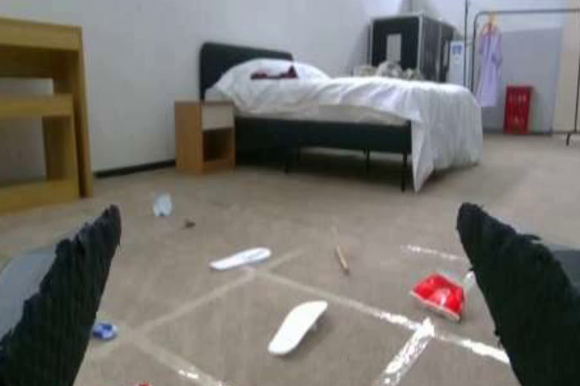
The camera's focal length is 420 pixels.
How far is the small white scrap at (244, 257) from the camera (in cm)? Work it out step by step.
Actual span ≈ 25.0 cm
Edges: (210, 266), (270, 251)
Apparent span = √((270 − 210)² + (266 − 251)²) = 62 px
Distance = focal length × actual span / apparent span = 420 × 25.0 / 62 = 169.4 cm
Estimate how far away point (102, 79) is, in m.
3.075
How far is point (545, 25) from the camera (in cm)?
557.2
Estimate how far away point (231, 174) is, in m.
3.239
